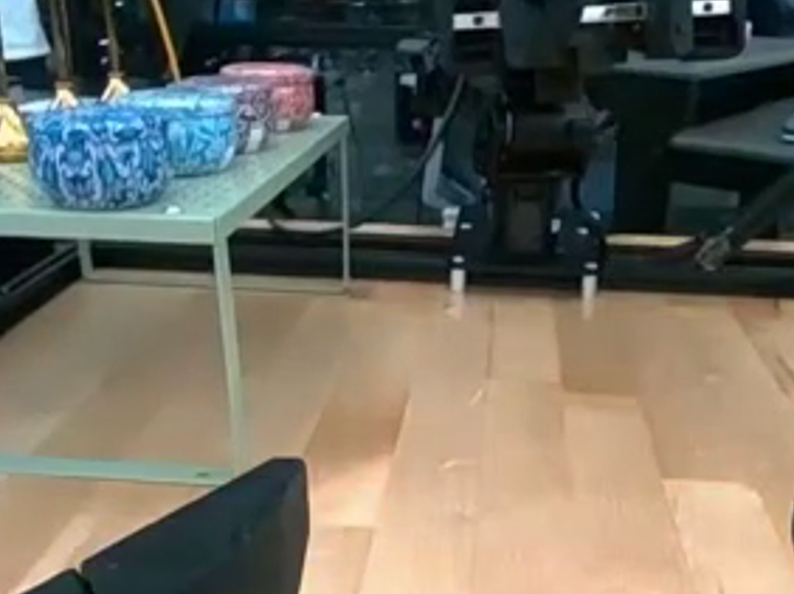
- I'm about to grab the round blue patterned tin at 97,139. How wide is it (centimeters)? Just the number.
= 5.8
